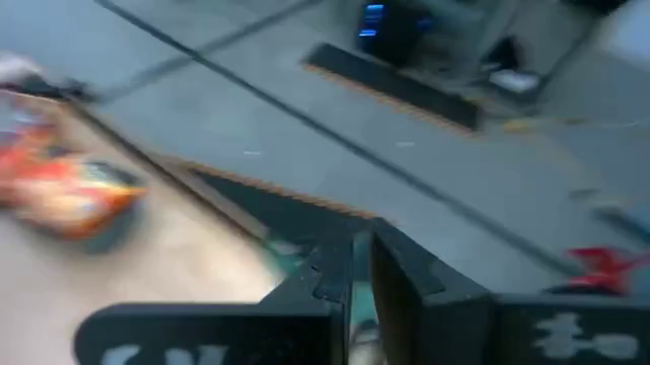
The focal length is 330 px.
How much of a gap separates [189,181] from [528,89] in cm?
321.6

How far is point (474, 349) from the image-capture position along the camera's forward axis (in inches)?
1.71

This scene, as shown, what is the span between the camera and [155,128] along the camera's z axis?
1824 mm

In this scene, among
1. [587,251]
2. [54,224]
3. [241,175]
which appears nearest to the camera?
[54,224]

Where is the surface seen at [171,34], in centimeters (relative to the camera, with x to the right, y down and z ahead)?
(-112.2, -108.7, 241.6)

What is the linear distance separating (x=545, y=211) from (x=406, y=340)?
259.3cm

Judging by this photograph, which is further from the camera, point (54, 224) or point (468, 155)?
point (468, 155)

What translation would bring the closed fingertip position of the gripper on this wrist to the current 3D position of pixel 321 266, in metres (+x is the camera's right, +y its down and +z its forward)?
(-0.011, 0.000, -0.036)

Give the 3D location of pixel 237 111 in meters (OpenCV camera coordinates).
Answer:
(-0.542, -0.448, 2.069)

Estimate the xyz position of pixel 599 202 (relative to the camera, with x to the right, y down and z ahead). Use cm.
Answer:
(201.2, 14.4, 238.9)

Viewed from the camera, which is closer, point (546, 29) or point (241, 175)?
point (241, 175)

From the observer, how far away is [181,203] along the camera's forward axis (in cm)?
65.5

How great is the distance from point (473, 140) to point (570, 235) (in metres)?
0.89

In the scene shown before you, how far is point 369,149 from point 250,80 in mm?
953

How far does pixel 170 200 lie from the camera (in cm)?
65.3

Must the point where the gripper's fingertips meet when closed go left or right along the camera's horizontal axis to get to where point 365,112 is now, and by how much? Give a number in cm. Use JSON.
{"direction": "right", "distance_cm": 28.7}

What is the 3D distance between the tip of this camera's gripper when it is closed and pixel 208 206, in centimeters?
59.5

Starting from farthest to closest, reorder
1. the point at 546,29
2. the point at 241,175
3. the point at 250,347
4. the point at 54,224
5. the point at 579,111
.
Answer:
the point at 579,111 > the point at 546,29 > the point at 241,175 > the point at 54,224 > the point at 250,347

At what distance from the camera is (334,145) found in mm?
2100

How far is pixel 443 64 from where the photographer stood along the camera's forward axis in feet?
9.83

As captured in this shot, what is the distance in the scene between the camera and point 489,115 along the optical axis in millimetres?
2758

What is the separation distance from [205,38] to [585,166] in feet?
10.32

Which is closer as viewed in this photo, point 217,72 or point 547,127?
point 217,72

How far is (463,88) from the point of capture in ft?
9.64

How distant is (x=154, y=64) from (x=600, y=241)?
314.4 cm

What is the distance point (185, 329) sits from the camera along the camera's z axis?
3.6 cm

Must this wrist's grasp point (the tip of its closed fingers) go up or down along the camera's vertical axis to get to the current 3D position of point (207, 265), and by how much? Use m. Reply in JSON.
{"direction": "down", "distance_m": 0.129}
